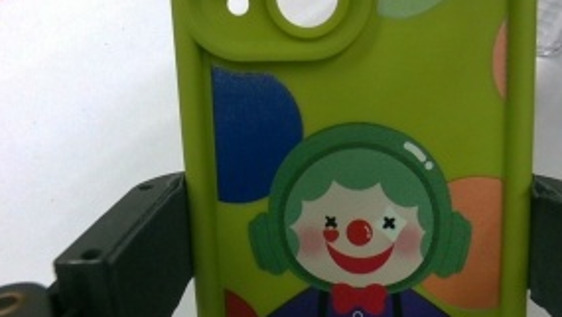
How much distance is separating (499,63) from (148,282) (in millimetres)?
76

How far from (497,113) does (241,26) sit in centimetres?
5.3

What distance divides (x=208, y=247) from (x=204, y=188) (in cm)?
1.2

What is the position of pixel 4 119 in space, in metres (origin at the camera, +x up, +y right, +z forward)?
(0.022, -0.156, 0.255)

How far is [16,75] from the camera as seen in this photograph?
0.922 feet

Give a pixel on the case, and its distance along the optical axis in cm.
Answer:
(363,128), 8.3 cm

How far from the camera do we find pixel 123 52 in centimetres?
28.2

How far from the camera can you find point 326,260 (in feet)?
0.28

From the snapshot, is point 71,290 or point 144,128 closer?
point 71,290

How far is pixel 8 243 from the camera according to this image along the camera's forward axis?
0.654 ft

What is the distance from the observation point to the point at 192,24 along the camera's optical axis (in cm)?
8.4

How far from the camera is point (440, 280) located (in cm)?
8.3

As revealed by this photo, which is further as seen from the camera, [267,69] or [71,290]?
[267,69]

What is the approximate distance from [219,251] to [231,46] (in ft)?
0.14

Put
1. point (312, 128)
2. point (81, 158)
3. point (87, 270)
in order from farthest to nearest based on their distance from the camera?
point (81, 158)
point (312, 128)
point (87, 270)

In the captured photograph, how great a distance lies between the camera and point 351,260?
0.08m

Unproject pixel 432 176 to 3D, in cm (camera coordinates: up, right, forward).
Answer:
(-0.3, 3.0, 8.1)

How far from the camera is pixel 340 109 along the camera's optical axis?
8.4cm
